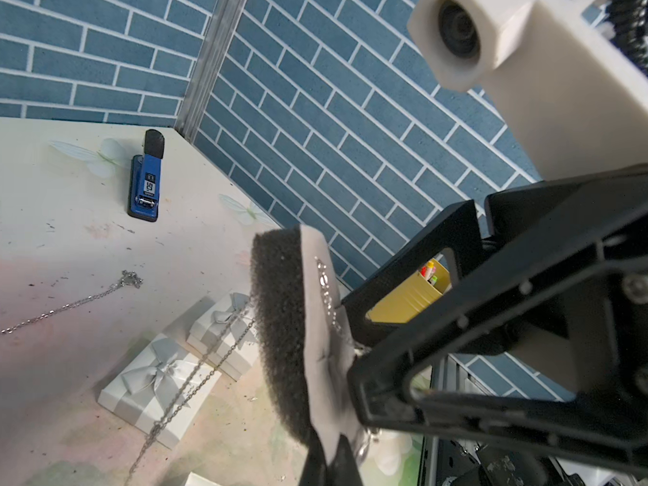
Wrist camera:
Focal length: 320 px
the spot at (59, 398) depth (from camera) (centimeters) ... 25.5
camera-to-spot at (414, 95) distance (centimeters) ... 57.1
the spot at (417, 93) distance to camera (centimeters) ... 56.9
the spot at (357, 195) depth from viewpoint (centimeters) ... 64.9
